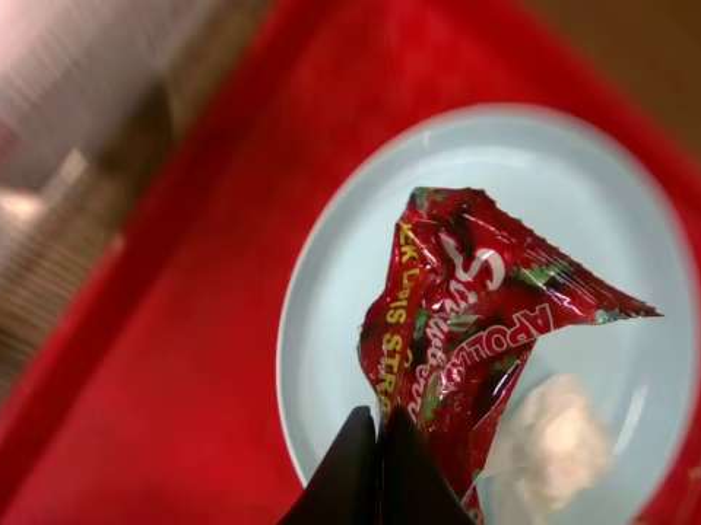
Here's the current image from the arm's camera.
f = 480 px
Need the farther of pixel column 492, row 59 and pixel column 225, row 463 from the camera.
My answer is pixel column 492, row 59.
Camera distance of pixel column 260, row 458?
About 175 millimetres.
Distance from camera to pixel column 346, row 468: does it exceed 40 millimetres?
Yes
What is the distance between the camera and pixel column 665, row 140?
The camera is 203 millimetres from pixel column 665, row 140.
